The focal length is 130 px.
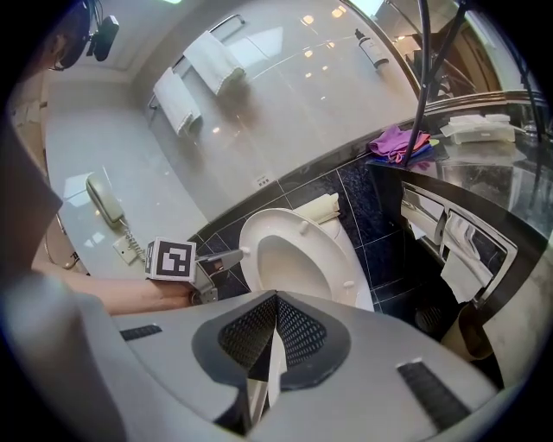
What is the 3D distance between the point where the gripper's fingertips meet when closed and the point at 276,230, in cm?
28.5

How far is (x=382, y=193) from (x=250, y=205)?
565mm

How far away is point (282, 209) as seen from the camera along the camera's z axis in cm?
37.4

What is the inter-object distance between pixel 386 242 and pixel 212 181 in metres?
0.919

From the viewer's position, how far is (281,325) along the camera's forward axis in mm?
95

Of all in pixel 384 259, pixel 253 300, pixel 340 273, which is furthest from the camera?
pixel 384 259

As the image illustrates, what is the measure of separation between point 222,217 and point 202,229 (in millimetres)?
128

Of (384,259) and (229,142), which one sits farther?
(384,259)

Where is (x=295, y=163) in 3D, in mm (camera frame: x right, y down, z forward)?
(69, -241, 476)

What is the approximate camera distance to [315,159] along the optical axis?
45.3cm

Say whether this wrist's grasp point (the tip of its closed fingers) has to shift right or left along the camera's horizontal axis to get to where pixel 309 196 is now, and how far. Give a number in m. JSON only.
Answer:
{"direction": "right", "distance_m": 0.142}

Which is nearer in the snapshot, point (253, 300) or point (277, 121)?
point (253, 300)

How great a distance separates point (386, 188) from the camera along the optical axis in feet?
1.207

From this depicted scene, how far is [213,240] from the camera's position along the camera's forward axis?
68.9 centimetres

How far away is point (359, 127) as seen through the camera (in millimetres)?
362

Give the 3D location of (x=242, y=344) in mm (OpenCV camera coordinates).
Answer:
(-23, 77, 65)

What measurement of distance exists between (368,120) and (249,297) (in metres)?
0.618

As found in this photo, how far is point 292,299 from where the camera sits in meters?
0.092

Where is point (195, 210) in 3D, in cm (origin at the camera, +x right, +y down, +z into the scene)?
(-44.6, -8.3, 64.3)

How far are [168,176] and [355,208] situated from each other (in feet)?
3.036

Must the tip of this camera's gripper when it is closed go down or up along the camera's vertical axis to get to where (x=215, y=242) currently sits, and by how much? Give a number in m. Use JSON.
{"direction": "down", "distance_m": 0.042}

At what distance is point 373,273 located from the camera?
25.98 inches

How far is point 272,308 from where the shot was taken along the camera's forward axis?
0.321 ft

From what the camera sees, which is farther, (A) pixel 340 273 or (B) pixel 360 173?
(B) pixel 360 173

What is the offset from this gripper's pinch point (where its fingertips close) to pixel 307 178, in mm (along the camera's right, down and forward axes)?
(125, -240, 387)

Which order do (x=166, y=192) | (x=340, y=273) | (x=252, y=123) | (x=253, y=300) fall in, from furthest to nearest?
(x=166, y=192)
(x=252, y=123)
(x=340, y=273)
(x=253, y=300)

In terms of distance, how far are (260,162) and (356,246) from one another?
0.602 m
